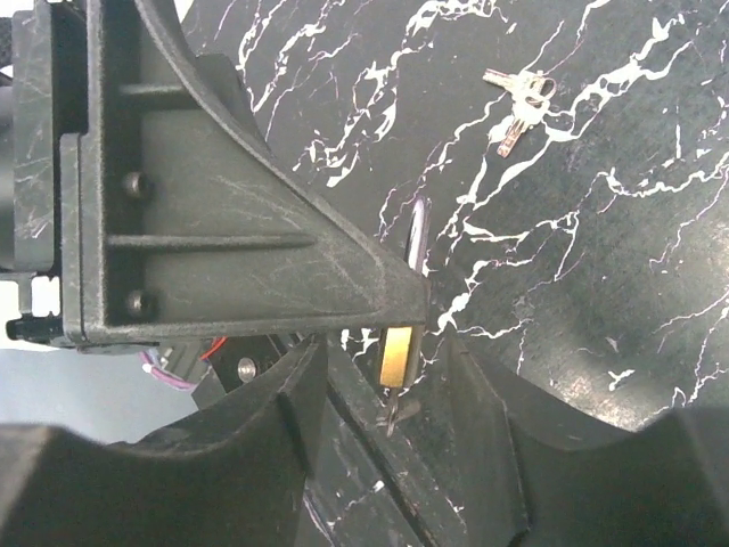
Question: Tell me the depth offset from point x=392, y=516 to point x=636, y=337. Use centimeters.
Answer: -8.2 centimetres.

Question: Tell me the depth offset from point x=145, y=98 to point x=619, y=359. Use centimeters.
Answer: 12.8 centimetres.

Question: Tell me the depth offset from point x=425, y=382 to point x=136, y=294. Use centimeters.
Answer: -19.7 centimetres.

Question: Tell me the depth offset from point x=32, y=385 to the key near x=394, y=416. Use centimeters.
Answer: -30.8 centimetres.

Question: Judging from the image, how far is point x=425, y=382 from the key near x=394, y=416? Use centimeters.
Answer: 3.4 centimetres.

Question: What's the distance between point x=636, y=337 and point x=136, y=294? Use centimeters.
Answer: 23.8 centimetres.

